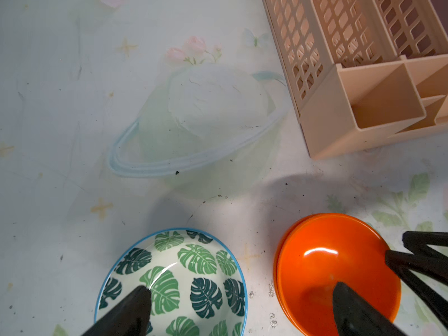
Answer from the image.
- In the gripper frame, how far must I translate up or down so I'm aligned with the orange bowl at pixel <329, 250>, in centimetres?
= 7.3 down
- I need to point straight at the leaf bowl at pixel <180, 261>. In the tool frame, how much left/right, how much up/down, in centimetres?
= 6.6 left / 8.0 down
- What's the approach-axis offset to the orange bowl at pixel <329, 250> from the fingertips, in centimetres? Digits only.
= 8.9
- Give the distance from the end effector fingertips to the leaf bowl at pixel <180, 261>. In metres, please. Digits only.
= 0.131
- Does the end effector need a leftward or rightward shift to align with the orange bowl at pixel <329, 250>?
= right
